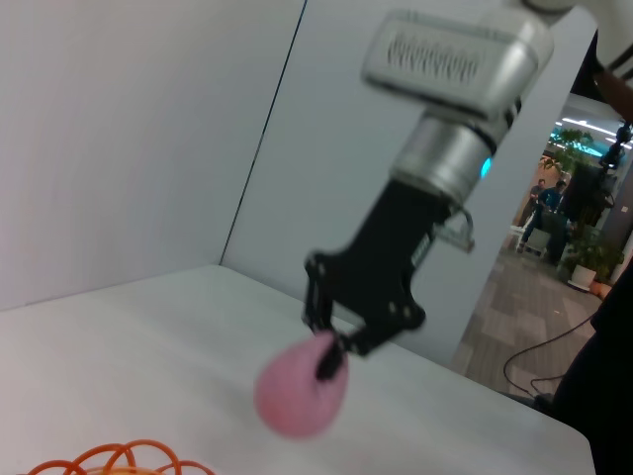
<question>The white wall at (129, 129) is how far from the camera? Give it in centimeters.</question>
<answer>Approx. 62.4 centimeters</answer>
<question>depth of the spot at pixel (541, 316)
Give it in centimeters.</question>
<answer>Approx. 407.4 centimeters</answer>
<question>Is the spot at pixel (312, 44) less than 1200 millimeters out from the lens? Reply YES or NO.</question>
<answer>YES</answer>
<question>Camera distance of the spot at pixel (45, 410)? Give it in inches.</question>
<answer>Approx. 17.6 inches</answer>
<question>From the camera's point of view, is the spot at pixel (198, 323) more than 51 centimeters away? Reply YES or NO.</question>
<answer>YES</answer>
